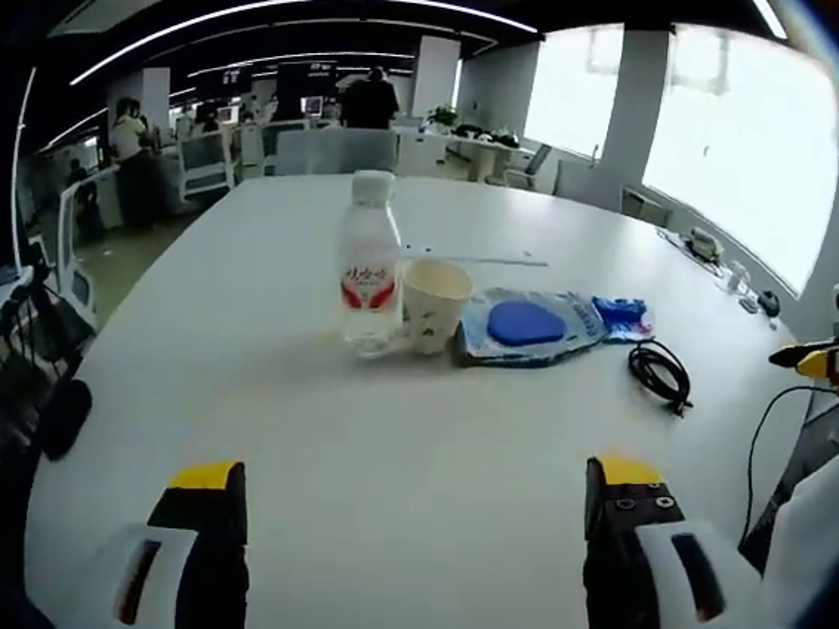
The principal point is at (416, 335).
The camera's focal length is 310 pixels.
Along the camera axes (x right, y down, z forward), how far is the blue-padded plastic pack from the camera in each direction? Give signed values in mm. 138, 3, 362
What are the coordinates, in mm, of the paper cup in a camera-centered frame with axes x right, y down, z forward? 17, -22, 278
